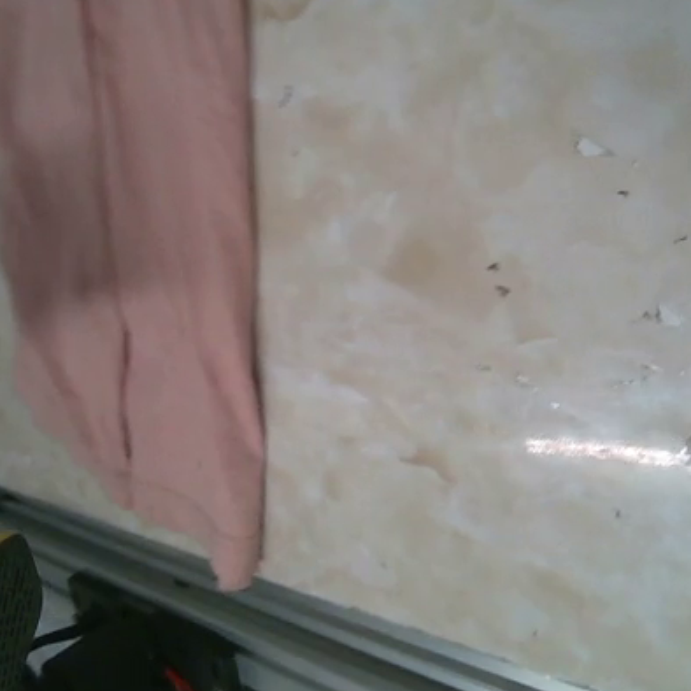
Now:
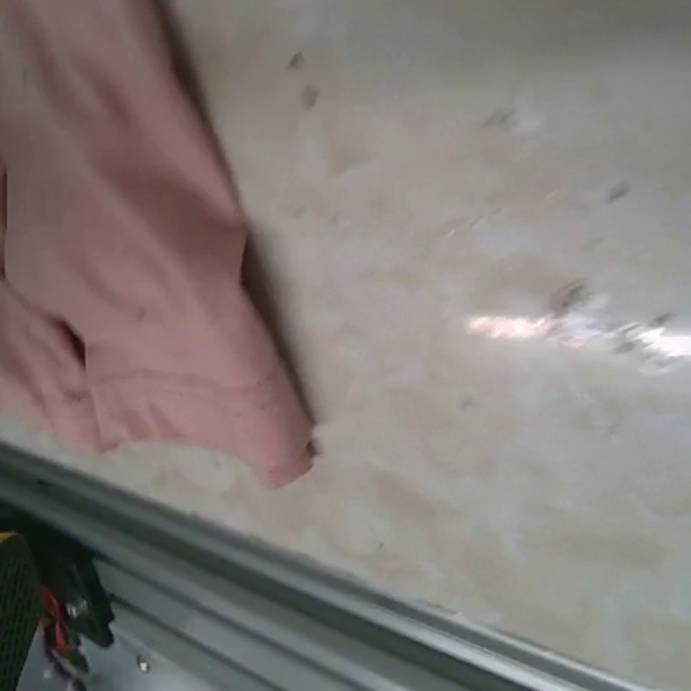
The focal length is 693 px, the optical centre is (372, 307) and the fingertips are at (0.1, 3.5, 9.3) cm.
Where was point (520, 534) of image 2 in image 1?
[662, 621]
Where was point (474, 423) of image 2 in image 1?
[623, 531]
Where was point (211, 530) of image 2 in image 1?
[361, 628]
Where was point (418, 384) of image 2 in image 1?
[577, 500]
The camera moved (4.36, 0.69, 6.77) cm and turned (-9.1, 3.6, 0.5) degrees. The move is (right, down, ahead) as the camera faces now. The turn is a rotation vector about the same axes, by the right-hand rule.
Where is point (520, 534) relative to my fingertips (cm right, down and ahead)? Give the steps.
Same point in image 1: (662, 621)
Lens distortion: small
Corrected for the turn = (662, 621) rotated by (9.1, -3.6, -0.5) degrees = (600, 489)
Disparity in x = 600 - 520 = 80 px
Pixels from centre = 600 - 372 = 228 px
Depth = (focal length * move right - pixels from centre * move ahead) / disparity = (693 * 4.36 - 228 * 6.77) / 80 = (3021.48 - 1543.56) / 80 = 1477.92 / 80 = 18.5 cm
Right of the camera = (x - centre x) * depth / focal length = (520 - 372) * 18.5 / 693 = 4.0 cm
Down from the camera = (y - centre y) * depth / focal length = (534 - 307) * 18.5 / 693 = 6.1 cm
Offset = (right, down, depth) - fingertips = (4.0, 6.1, 18.5) - (0.1, 3.5, 9.3) = (3.9, 2.6, 9.2) cm
Between the fingers? no
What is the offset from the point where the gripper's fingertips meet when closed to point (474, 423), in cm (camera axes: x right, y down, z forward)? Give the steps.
Same point in image 1: (623, 531)
Lens distortion: small
Corrected for the turn = (623, 531) rotated by (9.1, -3.6, -0.5) degrees = (568, 409)
Disparity in x = 568 - 474 = 94 px
Pixels from centre = 568 - 372 = 196 px
Depth = (focal length * move right - pixels from centre * move ahead) / disparity = (693 * 4.36 - 196 * 6.77) / 94 = (3021.48 - 1326.92) / 94 = 1694.56 / 94 = 18.0 cm
Right of the camera = (x - centre x) * depth / focal length = (474 - 372) * 18.0 / 693 = 2.6 cm
Down from the camera = (y - centre y) * depth / focal length = (423 - 307) * 18.0 / 693 = 3.0 cm
Offset = (right, down, depth) - fingertips = (2.6, 3.0, 18.0) - (0.1, 3.5, 9.3) = (2.5, -0.5, 8.7) cm
Between the fingers? no
